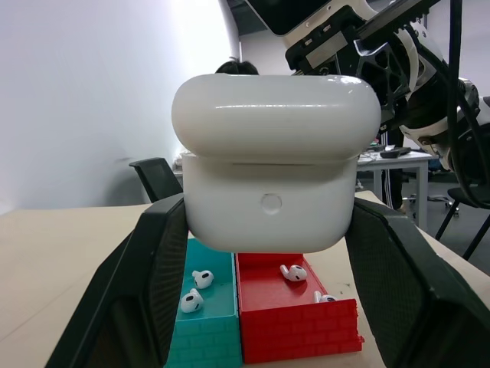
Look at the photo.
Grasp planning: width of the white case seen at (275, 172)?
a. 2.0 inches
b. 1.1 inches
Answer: a.
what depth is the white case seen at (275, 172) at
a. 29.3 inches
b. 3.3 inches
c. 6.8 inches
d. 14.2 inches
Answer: b.
